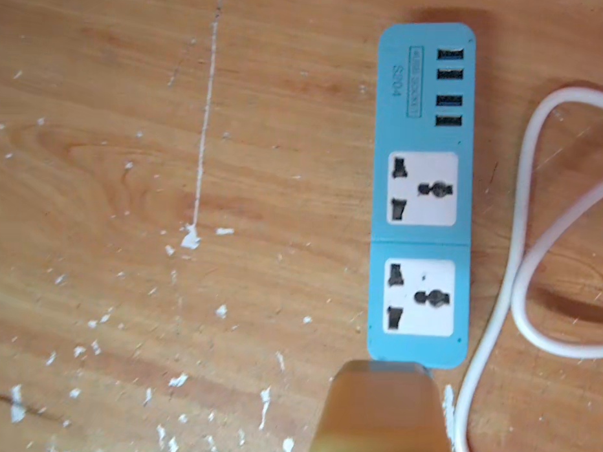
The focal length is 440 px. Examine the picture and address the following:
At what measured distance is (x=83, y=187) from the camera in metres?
0.295

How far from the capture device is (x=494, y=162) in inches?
8.94

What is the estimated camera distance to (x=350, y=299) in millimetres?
242

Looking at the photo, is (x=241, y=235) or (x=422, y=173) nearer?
(x=422, y=173)

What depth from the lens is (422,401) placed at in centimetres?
8.4

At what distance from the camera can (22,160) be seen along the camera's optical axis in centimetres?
30.8

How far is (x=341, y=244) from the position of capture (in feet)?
0.810

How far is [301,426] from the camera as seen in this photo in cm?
24.3

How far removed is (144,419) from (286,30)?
0.751 feet

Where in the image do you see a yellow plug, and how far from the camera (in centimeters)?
(378, 419), 7.9 centimeters

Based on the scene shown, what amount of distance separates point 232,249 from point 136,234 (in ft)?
0.199

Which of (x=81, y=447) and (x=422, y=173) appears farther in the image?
(x=81, y=447)

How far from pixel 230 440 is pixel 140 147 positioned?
0.170 meters

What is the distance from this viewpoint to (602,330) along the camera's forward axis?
20.3 cm

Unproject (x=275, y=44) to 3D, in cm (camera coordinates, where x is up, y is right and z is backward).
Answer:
(9.9, -1.2, -27.0)

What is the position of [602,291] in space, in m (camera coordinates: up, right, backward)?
(-0.032, 0.160, -0.205)

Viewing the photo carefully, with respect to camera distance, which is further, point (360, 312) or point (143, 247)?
point (143, 247)

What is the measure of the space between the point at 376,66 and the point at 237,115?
86 mm
